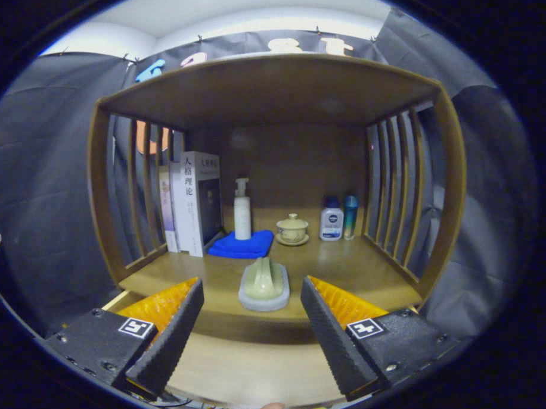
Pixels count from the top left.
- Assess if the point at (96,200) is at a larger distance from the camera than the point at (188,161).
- no
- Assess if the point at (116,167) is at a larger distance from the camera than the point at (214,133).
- yes
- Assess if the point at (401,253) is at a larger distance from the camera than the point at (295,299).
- yes
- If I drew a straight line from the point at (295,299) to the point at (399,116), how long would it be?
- approx 417 millimeters
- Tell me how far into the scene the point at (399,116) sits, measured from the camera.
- About 269 millimeters.
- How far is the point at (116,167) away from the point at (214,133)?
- 872 millimeters
